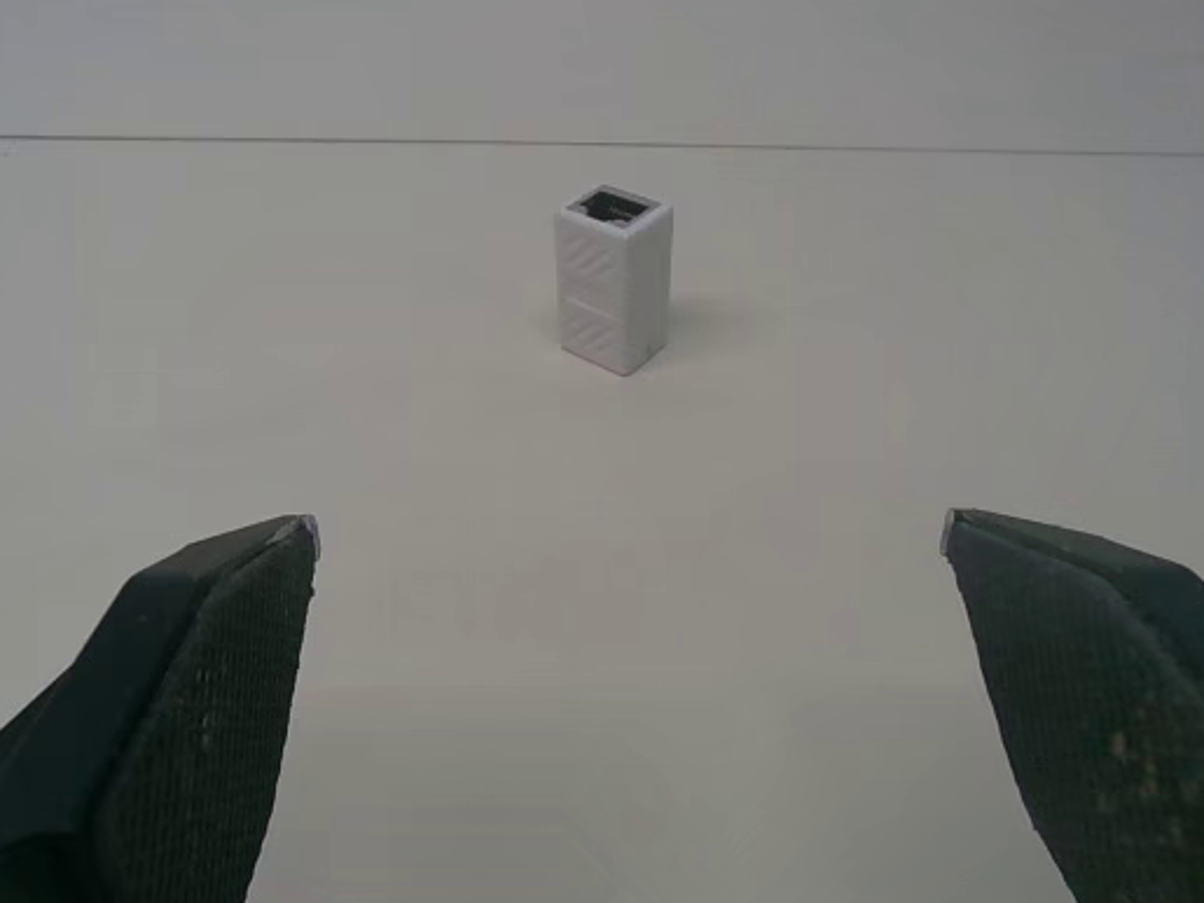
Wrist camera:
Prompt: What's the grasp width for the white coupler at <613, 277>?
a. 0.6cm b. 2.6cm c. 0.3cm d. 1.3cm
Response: b

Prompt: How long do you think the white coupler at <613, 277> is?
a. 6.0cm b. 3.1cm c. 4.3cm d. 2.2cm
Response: c

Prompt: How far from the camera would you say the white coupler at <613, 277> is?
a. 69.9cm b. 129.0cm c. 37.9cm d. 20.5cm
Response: d

